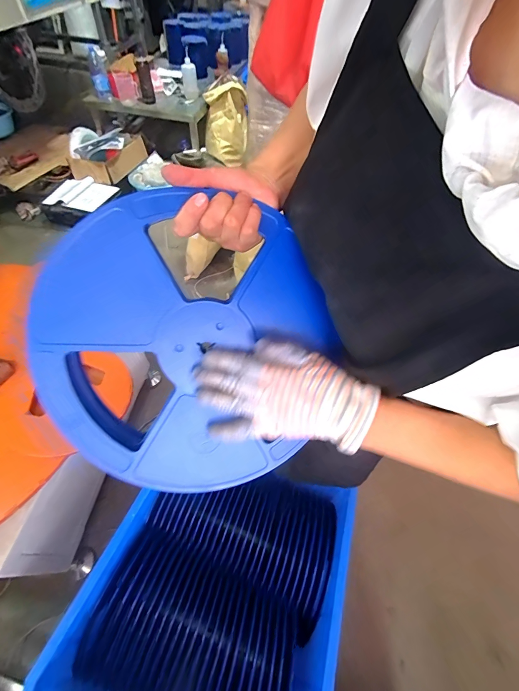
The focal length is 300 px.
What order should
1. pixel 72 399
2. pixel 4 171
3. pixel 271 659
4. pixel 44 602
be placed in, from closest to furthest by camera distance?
pixel 72 399
pixel 271 659
pixel 44 602
pixel 4 171

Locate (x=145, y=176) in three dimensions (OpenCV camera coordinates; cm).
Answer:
(-76.0, -112.4, 202.9)

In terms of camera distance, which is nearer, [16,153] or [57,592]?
[57,592]

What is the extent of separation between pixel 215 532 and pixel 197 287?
4.136 feet

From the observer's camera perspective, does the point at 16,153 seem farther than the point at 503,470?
Yes

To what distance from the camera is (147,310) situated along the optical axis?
31.2 centimetres

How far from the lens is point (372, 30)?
0.635 ft

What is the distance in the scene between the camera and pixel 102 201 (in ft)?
6.127

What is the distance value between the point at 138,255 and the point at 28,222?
232.9 centimetres

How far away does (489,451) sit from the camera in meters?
0.265

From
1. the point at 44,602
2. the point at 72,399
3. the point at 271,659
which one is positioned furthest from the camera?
the point at 44,602

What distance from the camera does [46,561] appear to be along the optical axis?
30.09 inches

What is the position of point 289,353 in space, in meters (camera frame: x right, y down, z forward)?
(0.030, 0.008, 0.307)

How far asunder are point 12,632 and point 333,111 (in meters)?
1.396

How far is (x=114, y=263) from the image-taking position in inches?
11.87

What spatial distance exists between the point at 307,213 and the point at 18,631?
4.316ft

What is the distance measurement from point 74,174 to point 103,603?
91.35 inches

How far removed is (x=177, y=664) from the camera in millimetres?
584

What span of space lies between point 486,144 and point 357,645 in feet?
4.637

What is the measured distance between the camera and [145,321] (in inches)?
12.16

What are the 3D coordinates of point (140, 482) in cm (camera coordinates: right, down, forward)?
(-12.7, 14.8, 32.7)

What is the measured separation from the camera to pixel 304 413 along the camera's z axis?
0.972 feet

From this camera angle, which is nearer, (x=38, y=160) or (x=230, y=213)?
(x=230, y=213)
